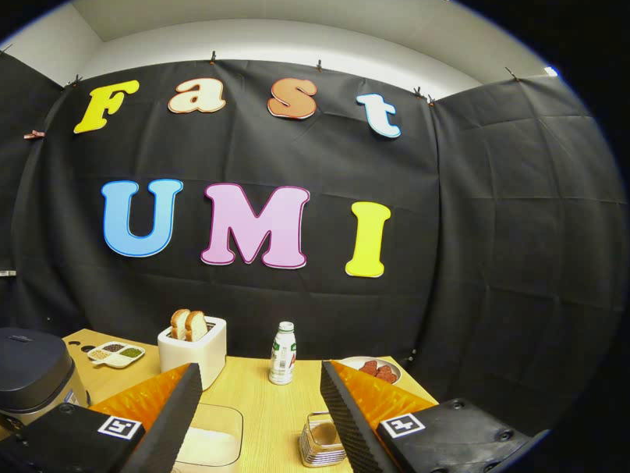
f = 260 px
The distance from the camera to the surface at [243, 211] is 82.9 cm.
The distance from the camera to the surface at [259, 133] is 86.9 cm.
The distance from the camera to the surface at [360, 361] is 68.5 cm.
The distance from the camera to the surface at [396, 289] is 97.1 cm.
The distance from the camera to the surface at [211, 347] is 50.8 cm.
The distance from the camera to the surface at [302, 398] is 49.2 cm.
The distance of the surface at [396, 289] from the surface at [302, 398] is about 62.7 cm.
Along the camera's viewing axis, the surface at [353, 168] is 96.8 cm out.
